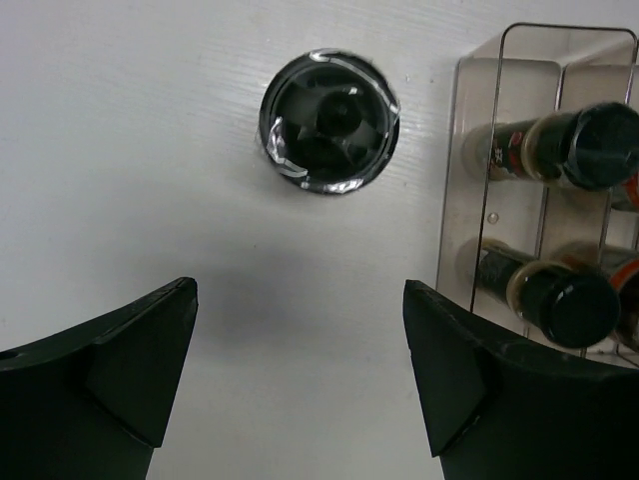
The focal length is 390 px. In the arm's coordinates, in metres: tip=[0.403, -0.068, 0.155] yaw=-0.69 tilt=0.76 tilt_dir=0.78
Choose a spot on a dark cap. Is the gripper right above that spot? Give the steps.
Dark cap: pixel (575, 309)
Going straight down, the gripper lands at: (287, 241)
Gap right in the image: about 0.139 m
Gap up in the image: about -0.020 m
Image right, in the arm's axes = (cos(yaw), sin(yaw)) = (cos(-0.69), sin(-0.69)) = (0.771, -0.637)
Image up, in the arm's axes = (-sin(yaw), cos(yaw)) = (0.637, 0.771)
Move = gap right * image right + gap up * image up = 0.139 * (0.771, -0.637) + (-0.020) * (0.637, 0.771) = (0.094, -0.104) m
Goal = tip + move = (0.403, -0.068) + (0.094, -0.104) = (0.497, -0.172) m
Length of the move = sqrt(0.094^2 + (-0.104)^2) = 0.140 m
Lined up (within 0.02 m)? 0.140 >= 0.02, so no
